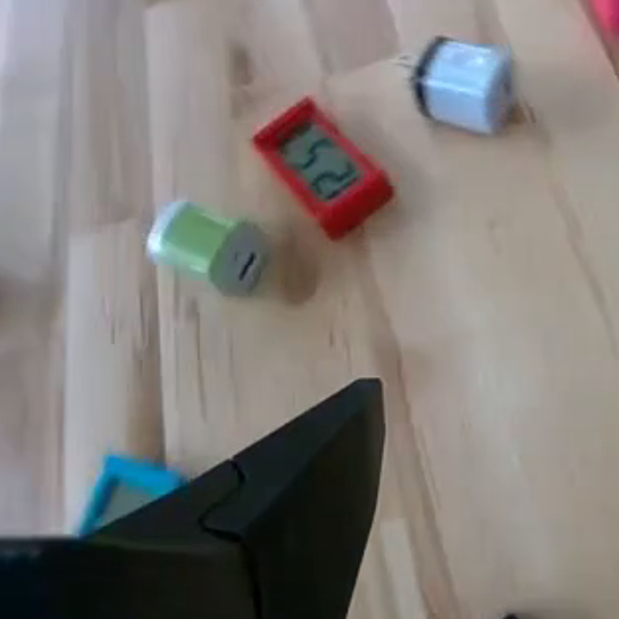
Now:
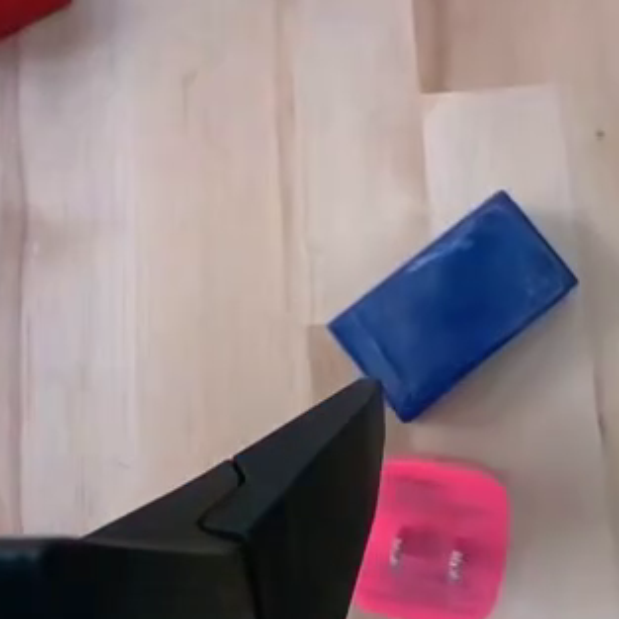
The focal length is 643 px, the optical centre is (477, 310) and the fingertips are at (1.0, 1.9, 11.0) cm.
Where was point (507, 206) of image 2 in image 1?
out of view
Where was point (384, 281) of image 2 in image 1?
out of view
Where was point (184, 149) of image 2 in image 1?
[504, 272]
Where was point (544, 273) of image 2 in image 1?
out of view
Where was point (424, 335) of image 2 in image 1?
out of view
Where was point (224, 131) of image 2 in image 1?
[531, 253]
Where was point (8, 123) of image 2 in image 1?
[368, 287]
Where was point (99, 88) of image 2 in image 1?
[428, 247]
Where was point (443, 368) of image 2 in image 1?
out of view
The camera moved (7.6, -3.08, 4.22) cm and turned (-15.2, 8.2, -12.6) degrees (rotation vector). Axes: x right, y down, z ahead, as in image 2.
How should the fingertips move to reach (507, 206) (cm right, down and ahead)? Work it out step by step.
In image 1: out of view, so can't triangulate
Depth by eye ≈ 18.0 cm
Right of the camera = (x − centre x) × depth ÷ focal length = (507 − 477) × 18.0 ÷ 643 = 0.8 cm
Down from the camera = (y − centre y) × depth ÷ focal length = (206 − 310) × 18.0 ÷ 643 = -2.9 cm
Offset = (right, down, depth) − fingertips = (0.8, -2.9, 18.0) − (1.0, 1.9, 11.0) = (-0.2, -4.8, 7.0) cm
If I closed now, would that point be between the fingertips? no
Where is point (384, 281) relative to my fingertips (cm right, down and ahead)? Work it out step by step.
In image 1: out of view, so can't triangulate
Depth by eye ≈ 17.8 cm
Right of the camera = (x − centre x) × depth ÷ focal length = (384 − 477) × 17.8 ÷ 643 = -2.6 cm
Down from the camera = (y − centre y) × depth ÷ focal length = (281 − 310) × 17.8 ÷ 643 = -0.8 cm
Offset = (right, down, depth) − fingertips = (-2.6, -0.8, 17.8) − (1.0, 1.9, 11.0) = (-3.6, -2.7, 6.8) cm
If I closed now, would that point be between the fingertips? no
